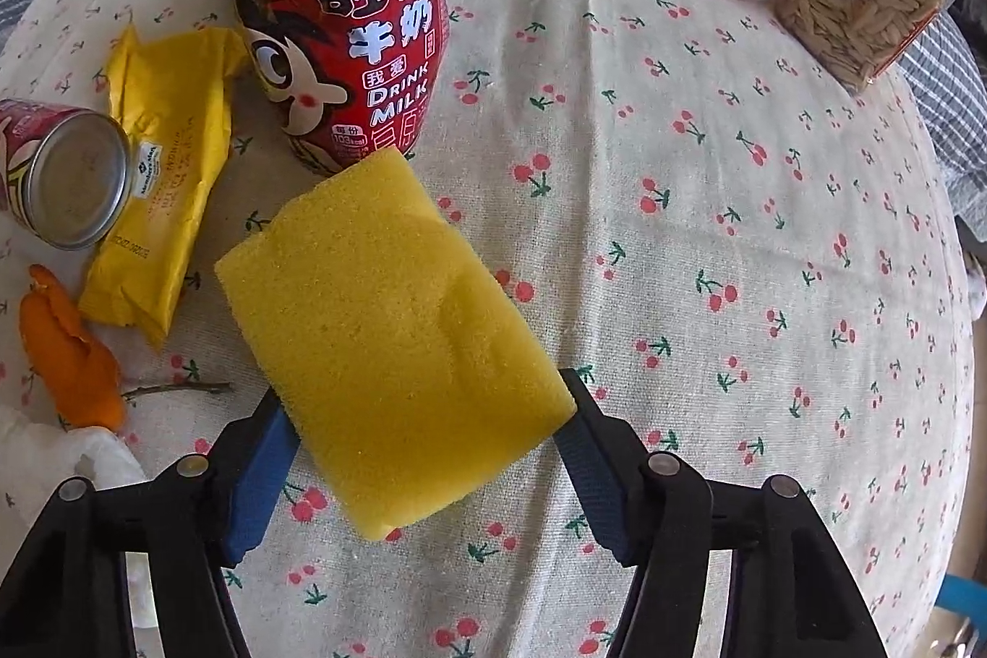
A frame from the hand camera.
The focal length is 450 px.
> Which way in the image should the yellow wrapper be dragged so it ends up nearer the yellow sponge, left or right? Return JSON.
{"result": "right"}
> To shift the view from the yellow sponge toward the yellow wrapper, should the camera pan left or right? Return JSON.
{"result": "left"}
> If a cord tied at the lens exactly reached the yellow wrapper, would it be too short for the yellow sponge? Return JSON.
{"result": "no"}
> Towing the yellow sponge and the yellow wrapper away from the lens together, is the yellow wrapper the trailing one? Return JSON.
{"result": "no"}
